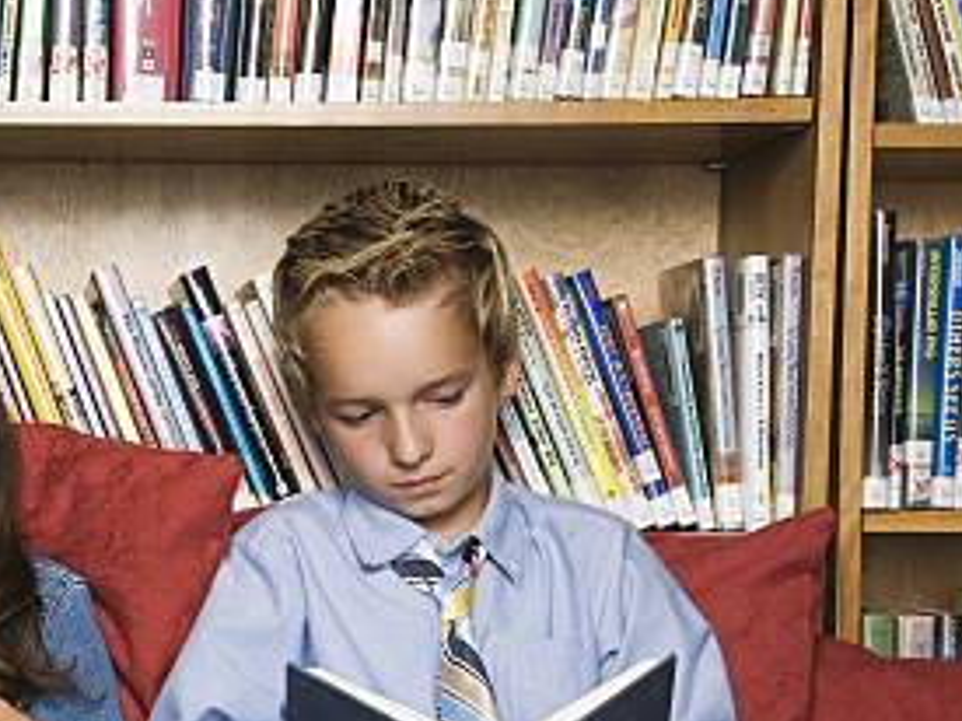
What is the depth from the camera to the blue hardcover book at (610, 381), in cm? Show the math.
Edge pixels: (571, 273), (652, 514)
Real size across the line of sight ≈ 24.0 cm
Apparent size = sqrt((652 - 571)^2 + (514 - 273)^2) = 254 px
Focal length ≈ 2180 px
Distance = focal length * real size / apparent size = 2180 * 24.0 / 254 = 206.0 cm
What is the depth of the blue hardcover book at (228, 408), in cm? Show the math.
Edge pixels: (180, 303), (272, 496)
Real size across the line of sight ≈ 20.2 cm
Apparent size = sqrt((272 - 180)^2 + (496 - 303)^2) = 214 px
Distance = focal length * real size / apparent size = 2180 * 20.2 / 214 = 205.8 cm
